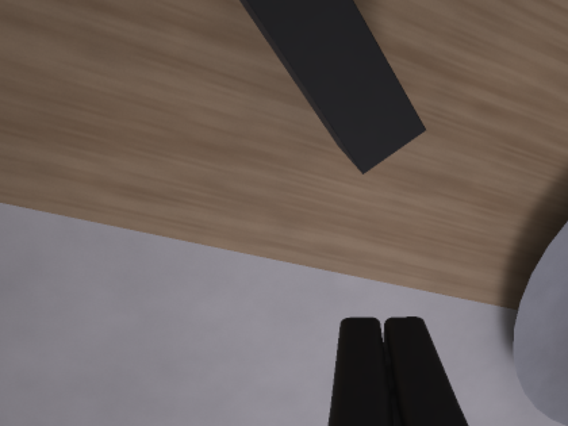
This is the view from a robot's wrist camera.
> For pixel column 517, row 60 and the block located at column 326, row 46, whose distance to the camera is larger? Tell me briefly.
Looks like pixel column 517, row 60.
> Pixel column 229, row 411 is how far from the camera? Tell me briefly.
Looks like 28.4 centimetres.
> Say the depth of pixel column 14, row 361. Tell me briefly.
Depth: 25.4 centimetres.
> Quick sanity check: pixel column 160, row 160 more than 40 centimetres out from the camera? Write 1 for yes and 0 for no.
0
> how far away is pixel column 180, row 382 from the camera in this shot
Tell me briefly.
27.1 centimetres, roughly.
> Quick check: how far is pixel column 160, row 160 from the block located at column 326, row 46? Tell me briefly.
Estimated: 10.5 centimetres.
